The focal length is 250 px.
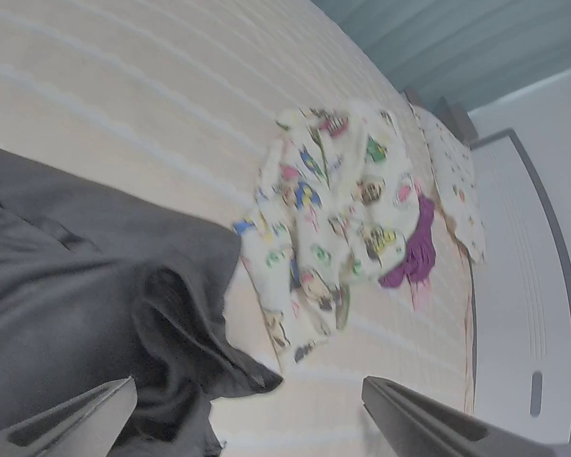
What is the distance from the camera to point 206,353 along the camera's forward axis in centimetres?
13.9

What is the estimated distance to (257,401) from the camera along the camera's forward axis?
19.6 centimetres

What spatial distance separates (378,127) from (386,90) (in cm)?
77.0

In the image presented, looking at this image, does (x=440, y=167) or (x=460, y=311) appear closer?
(x=460, y=311)

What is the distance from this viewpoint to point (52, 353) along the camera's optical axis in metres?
0.09

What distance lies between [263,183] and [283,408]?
0.24m

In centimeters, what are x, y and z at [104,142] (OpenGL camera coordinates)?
(-15.2, 8.0, -17.6)

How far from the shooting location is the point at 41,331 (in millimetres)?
89

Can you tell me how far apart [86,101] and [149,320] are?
207 millimetres

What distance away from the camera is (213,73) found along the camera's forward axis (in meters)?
0.29

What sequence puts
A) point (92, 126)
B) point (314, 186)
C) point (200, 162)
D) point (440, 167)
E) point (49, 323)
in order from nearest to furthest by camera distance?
point (49, 323), point (92, 126), point (200, 162), point (314, 186), point (440, 167)

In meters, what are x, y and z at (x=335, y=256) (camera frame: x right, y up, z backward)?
(0.048, -0.026, -0.234)

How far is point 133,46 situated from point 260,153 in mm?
202

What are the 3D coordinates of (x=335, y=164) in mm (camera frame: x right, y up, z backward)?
(68, 86, -331)

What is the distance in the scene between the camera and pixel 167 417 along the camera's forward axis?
12.7cm

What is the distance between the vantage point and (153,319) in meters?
0.14

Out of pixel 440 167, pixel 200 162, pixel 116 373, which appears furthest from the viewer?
pixel 440 167

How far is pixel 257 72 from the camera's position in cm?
35.9

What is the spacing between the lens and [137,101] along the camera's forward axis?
0.21 m

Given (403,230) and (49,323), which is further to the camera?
(403,230)

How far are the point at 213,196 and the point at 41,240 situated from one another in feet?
0.51

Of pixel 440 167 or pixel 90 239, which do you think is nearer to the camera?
pixel 90 239

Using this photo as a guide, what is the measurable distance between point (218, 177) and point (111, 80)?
0.500 feet
